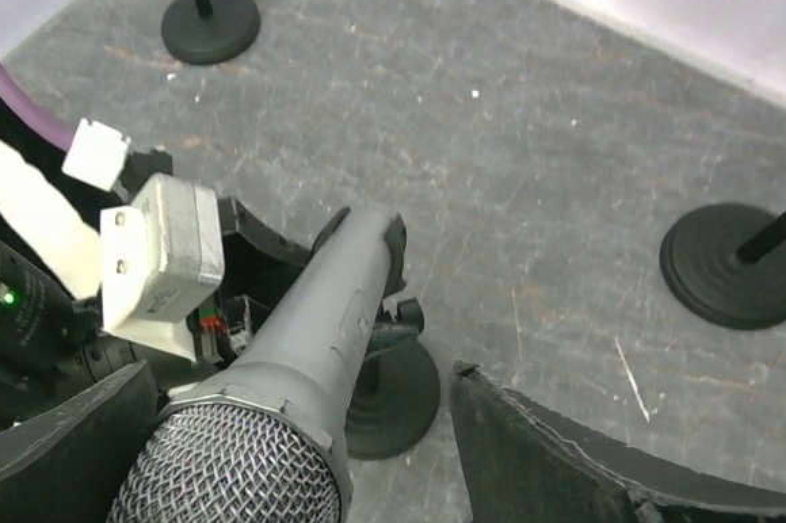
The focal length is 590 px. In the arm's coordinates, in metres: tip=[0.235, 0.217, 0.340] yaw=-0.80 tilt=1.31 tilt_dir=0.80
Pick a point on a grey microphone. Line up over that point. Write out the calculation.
Grey microphone: pixel (232, 503)
Going straight down, the gripper lands at: (355, 505)
Error right in the image ~ -0.009 m
Error up in the image ~ -0.035 m
Image right, in the arm's axes = (cos(yaw), sin(yaw)) = (cos(-0.80), sin(-0.80)) = (0.697, -0.717)
Image up, in the arm's axes = (-sin(yaw), cos(yaw)) = (0.717, 0.697)
Move = error right * image right + error up * image up = -0.009 * (0.697, -0.717) + (-0.035) * (0.717, 0.697) = (-0.031, -0.018) m
Target = tip + move = (0.235, 0.217) + (-0.031, -0.018) = (0.204, 0.199) m
Length of the move = sqrt((-0.031)**2 + (-0.018)**2) = 0.036 m
Lined up already (within 0.02 m)? 0.036 >= 0.02, so no
